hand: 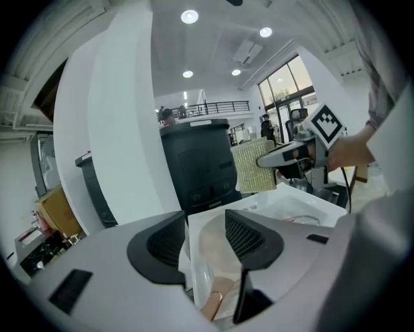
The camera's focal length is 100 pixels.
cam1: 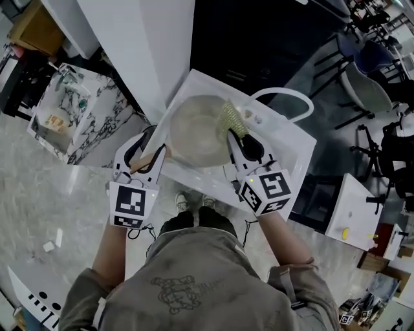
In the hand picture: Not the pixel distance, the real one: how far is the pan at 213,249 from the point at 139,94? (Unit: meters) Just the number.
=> 0.649
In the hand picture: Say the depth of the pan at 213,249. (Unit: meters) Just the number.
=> 0.331
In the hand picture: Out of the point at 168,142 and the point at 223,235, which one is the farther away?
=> point at 168,142
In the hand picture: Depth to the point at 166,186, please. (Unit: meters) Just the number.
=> 0.397
